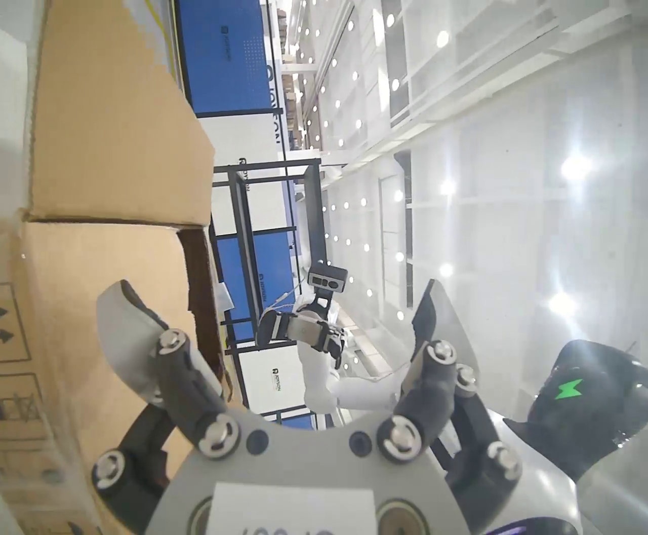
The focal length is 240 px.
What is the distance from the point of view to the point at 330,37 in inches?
165.61

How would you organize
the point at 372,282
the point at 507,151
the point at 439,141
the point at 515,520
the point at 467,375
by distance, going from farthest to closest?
the point at 372,282
the point at 439,141
the point at 507,151
the point at 515,520
the point at 467,375

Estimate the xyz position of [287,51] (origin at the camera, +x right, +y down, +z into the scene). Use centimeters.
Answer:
(-43.0, -429.0, 452.4)

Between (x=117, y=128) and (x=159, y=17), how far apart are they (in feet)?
11.274

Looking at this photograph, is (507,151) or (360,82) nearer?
(507,151)

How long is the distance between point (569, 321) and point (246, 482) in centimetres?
468.7

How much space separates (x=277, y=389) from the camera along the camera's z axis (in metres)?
3.299

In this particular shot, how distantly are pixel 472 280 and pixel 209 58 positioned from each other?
517.7 cm

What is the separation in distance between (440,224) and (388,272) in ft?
4.923

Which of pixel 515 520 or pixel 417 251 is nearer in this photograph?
pixel 515 520

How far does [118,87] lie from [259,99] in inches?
128.16

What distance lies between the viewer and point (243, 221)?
1.039 metres

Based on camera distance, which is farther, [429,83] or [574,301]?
[429,83]

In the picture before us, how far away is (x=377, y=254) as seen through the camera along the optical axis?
580.6cm

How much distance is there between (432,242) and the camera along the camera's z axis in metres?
4.878

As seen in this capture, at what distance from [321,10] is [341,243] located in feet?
15.678

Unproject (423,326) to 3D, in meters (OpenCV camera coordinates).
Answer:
(0.049, 0.023, 0.103)

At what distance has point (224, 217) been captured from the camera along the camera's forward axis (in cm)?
292.0

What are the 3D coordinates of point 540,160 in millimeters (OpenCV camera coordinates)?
(3416, -1651, 3357)

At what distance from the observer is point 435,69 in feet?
12.344

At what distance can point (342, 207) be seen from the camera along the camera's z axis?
6465 mm

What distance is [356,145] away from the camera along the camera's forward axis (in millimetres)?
5481

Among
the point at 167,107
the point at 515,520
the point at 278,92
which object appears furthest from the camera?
the point at 278,92
